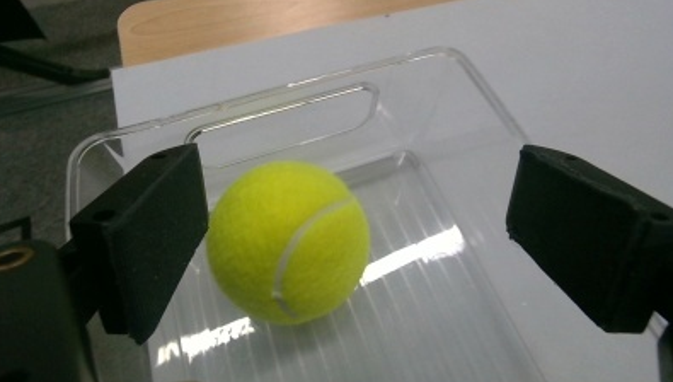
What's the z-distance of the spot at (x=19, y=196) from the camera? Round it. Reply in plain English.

The camera is separated from the spot at (x=19, y=196) by 95 centimetres.

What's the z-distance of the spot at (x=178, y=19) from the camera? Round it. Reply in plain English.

The camera is separated from the spot at (x=178, y=19) by 31 centimetres.

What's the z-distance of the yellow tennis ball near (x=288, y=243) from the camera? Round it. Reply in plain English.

The camera is separated from the yellow tennis ball near (x=288, y=243) by 14 centimetres.

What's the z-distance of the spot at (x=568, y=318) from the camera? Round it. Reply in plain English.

The camera is separated from the spot at (x=568, y=318) by 18 centimetres.

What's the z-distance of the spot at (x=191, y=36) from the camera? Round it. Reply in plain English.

The camera is separated from the spot at (x=191, y=36) by 30 centimetres.

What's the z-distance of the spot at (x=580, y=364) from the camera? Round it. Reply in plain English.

The camera is separated from the spot at (x=580, y=364) by 17 centimetres.

